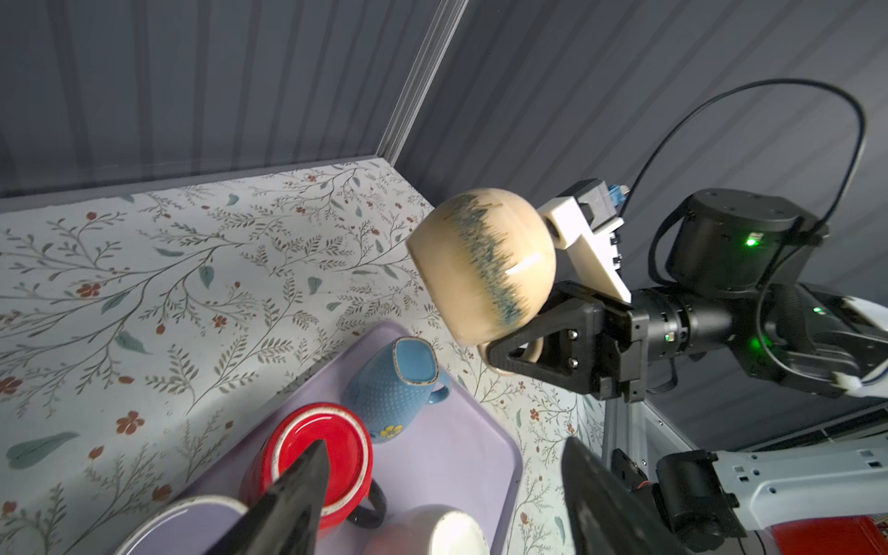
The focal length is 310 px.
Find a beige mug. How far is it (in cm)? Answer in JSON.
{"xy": [482, 249], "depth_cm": 18.5}
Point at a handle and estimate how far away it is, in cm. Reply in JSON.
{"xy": [365, 517], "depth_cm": 28.6}
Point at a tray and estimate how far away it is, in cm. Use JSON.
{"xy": [454, 442], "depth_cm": 39.1}
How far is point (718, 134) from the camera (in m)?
0.498
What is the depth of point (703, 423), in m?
0.658
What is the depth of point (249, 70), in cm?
41.8
